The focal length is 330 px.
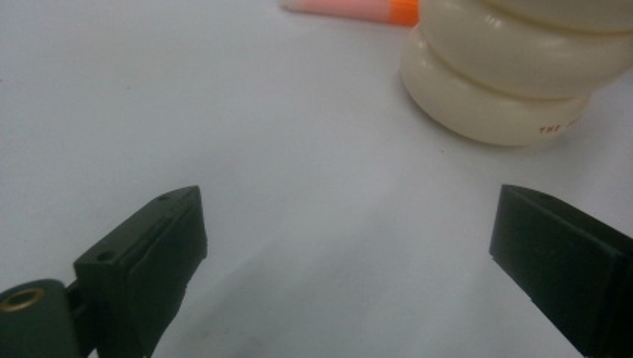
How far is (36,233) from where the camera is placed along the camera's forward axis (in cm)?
12.7

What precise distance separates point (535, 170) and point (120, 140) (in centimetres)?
21.2

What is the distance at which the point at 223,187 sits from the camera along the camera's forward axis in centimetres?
14.7

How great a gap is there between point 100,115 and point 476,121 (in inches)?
7.45

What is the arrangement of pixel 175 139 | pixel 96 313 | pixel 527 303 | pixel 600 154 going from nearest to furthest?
pixel 96 313
pixel 527 303
pixel 175 139
pixel 600 154

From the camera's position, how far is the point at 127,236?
0.068 m

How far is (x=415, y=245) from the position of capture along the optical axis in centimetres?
13.9

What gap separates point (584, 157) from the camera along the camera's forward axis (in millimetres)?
179

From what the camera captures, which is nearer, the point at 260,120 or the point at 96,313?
the point at 96,313

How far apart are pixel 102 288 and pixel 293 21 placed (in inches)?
8.68

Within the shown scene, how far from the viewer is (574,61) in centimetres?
12.7

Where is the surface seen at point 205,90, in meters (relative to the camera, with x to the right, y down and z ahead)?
(-0.063, -0.050, 0.182)

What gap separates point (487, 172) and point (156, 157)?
165 millimetres

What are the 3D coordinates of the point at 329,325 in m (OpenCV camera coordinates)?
(0.004, 0.053, 0.117)

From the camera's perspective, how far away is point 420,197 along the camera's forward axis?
15.3cm

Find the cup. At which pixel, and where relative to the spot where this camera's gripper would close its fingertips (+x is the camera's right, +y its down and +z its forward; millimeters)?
[515,73], offset (74, -52, 22)

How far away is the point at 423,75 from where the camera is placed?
0.549 feet

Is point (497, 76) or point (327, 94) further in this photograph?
point (327, 94)
